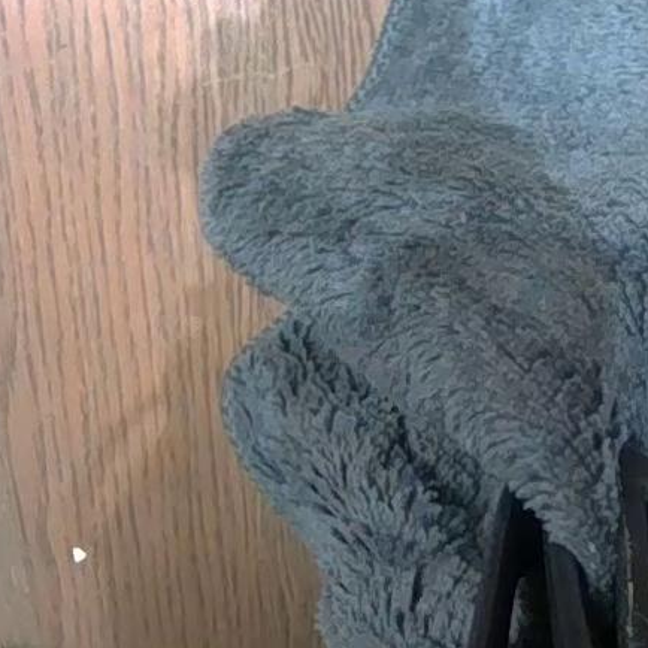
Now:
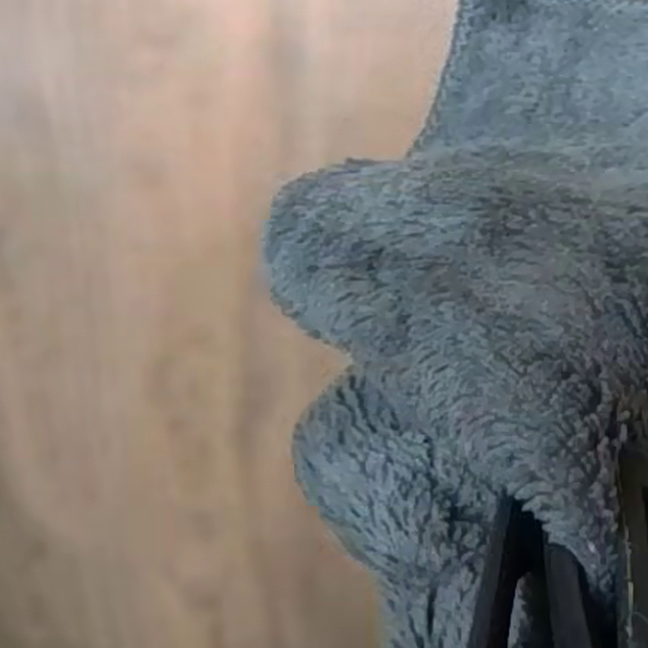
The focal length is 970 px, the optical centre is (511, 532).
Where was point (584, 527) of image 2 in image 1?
moved
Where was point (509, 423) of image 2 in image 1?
moved
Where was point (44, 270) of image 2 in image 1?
out of view
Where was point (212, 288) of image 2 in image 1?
out of view
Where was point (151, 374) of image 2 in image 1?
out of view
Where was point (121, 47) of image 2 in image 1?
out of view
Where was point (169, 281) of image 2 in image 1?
out of view
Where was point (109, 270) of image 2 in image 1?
out of view
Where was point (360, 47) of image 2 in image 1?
out of view
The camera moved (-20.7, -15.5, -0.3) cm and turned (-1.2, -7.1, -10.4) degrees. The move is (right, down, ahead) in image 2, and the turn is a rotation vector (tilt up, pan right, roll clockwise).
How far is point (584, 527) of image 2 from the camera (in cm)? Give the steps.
Same point in image 1: it moved, so can't triangulate
Estimated depth ≈ 11.4 cm
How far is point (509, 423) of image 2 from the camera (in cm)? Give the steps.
Same point in image 1: it moved, so can't triangulate
Estimated depth ≈ 12.1 cm
